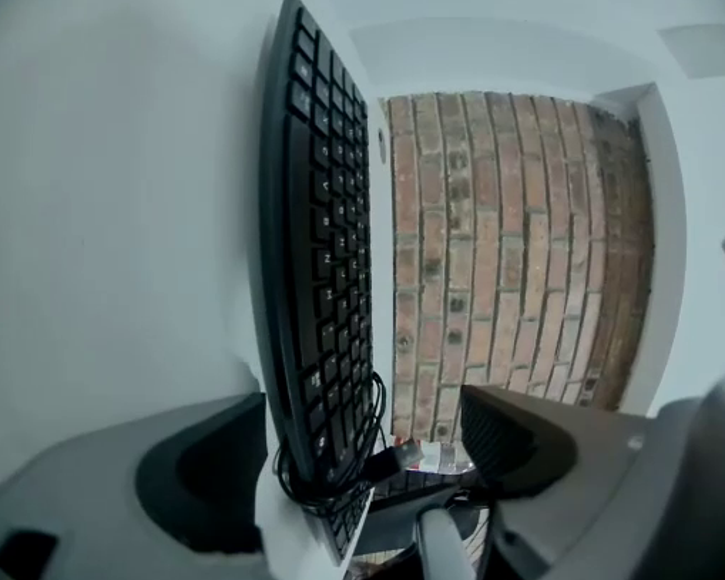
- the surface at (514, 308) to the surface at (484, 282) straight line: 10.2 centimetres
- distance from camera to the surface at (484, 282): 47.0 centimetres
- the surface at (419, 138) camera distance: 45.2 centimetres
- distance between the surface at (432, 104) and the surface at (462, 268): 42.0 centimetres
